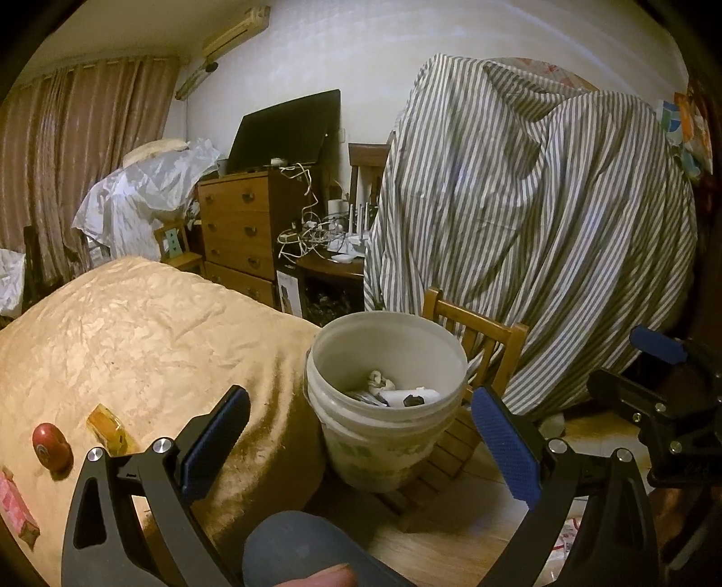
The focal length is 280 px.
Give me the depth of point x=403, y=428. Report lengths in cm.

32 cm

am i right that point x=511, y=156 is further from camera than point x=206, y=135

No

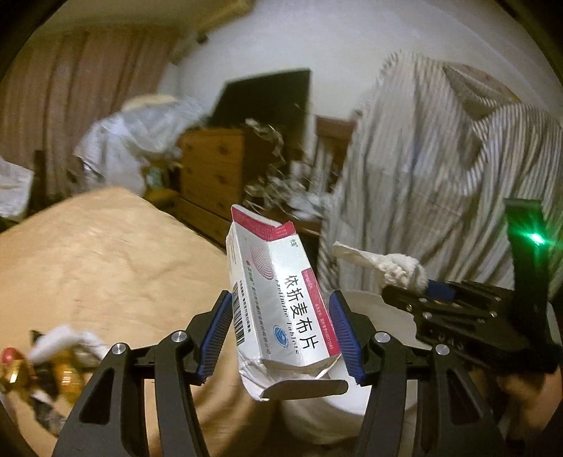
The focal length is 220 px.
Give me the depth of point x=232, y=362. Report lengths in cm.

26 cm

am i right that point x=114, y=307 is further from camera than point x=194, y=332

Yes

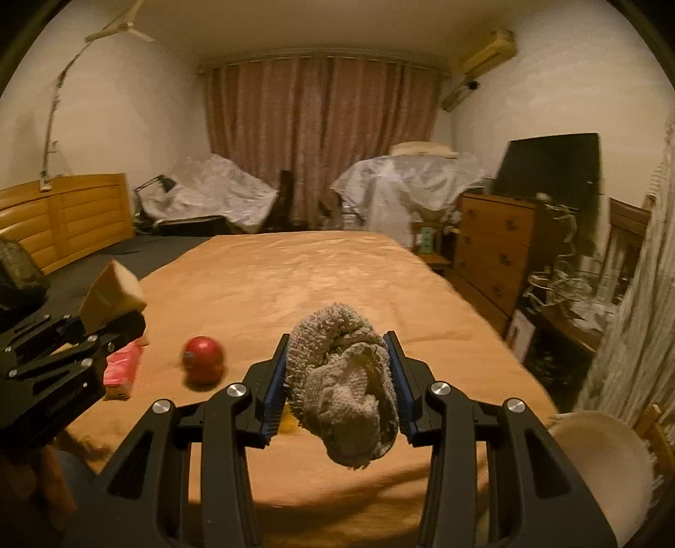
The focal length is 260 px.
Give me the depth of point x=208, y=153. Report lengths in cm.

243 cm

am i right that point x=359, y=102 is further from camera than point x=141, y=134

Yes

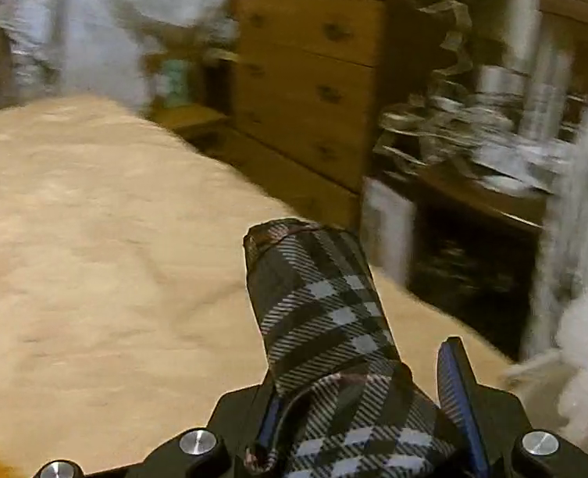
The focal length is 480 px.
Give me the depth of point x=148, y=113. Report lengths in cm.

195 cm

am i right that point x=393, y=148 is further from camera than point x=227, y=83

No

